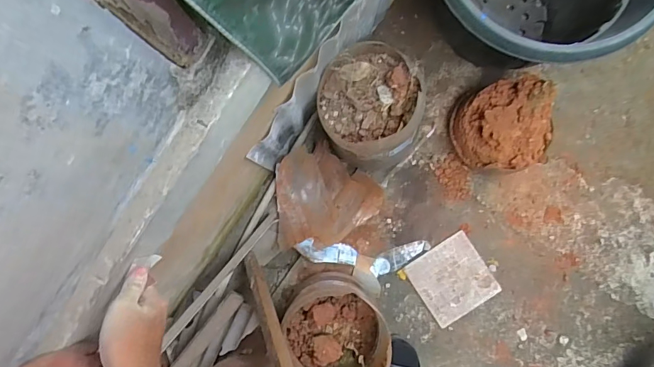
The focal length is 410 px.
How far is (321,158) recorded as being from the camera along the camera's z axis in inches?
46.01

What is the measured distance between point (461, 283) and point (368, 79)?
0.625m

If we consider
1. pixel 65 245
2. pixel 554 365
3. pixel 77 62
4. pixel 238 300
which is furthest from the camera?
pixel 554 365

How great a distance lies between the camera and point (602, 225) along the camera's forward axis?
3.908ft

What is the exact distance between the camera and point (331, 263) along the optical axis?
1.169m

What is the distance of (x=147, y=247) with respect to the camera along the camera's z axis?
483mm

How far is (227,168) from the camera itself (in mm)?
777

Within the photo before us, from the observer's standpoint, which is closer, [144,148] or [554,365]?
[144,148]

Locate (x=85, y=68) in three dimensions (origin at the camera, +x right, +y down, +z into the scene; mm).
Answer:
(-163, -77, 277)

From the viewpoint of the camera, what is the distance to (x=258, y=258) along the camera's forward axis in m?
1.165

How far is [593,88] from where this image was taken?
1.201 metres

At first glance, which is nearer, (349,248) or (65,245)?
(65,245)

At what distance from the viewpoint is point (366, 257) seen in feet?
3.847

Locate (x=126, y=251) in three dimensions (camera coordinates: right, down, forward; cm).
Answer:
(-21.8, 7.4, 44.8)

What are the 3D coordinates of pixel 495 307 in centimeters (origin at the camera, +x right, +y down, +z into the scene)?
(47.6, 35.0, 115.9)

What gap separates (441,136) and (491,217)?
275mm

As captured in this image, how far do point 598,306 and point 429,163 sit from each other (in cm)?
62.4

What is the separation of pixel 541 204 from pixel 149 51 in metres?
1.158

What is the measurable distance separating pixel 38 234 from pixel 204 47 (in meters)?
0.219

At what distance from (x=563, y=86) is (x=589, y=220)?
0.402 meters

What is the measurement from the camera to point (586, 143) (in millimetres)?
1217

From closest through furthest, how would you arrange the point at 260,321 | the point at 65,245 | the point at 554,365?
the point at 65,245 < the point at 260,321 < the point at 554,365
